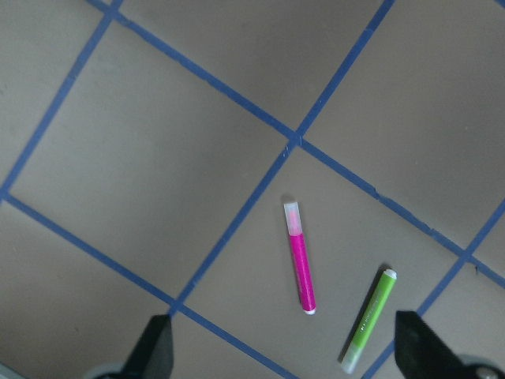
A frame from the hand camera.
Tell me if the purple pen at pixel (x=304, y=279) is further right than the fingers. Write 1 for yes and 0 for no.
1
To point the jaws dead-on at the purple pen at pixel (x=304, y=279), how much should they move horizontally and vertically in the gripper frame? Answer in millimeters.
44 to the right, 74 down
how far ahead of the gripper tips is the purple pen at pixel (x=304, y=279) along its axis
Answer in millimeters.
252
